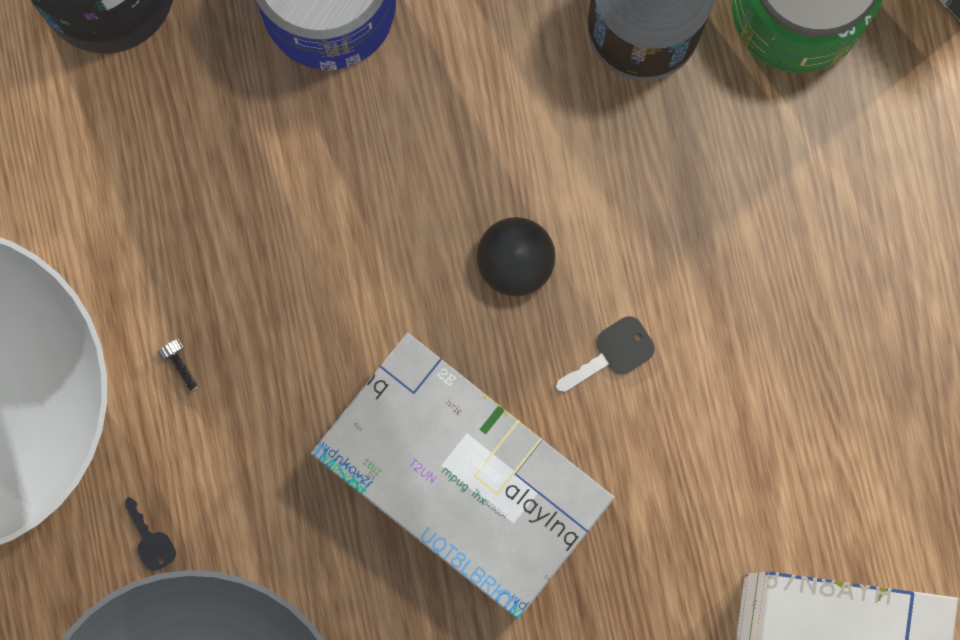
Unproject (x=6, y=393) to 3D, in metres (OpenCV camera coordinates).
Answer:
(-0.257, 0.040, 1.808)

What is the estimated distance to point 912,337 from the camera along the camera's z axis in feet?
5.95

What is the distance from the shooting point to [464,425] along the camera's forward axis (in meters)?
1.74

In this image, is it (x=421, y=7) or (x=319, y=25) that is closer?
(x=319, y=25)

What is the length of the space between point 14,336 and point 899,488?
0.49 m

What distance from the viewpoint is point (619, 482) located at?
1.81 meters

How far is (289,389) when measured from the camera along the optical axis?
1812 mm

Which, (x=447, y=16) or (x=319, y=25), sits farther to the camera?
(x=447, y=16)

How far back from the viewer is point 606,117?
1824 millimetres

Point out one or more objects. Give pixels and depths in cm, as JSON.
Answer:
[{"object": "box", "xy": [462, 475], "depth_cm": 173.7}, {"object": "ball", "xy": [516, 256], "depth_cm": 177.5}]

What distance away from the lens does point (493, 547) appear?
1.73 m

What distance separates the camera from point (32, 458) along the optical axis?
1.80 metres

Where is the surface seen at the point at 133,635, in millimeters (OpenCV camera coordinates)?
(-186, 169, 1785)

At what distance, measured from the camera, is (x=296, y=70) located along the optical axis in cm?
182.6

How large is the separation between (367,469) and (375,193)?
0.17 meters

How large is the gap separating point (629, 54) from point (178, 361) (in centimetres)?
29.6

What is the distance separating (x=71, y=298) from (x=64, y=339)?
1.34 inches
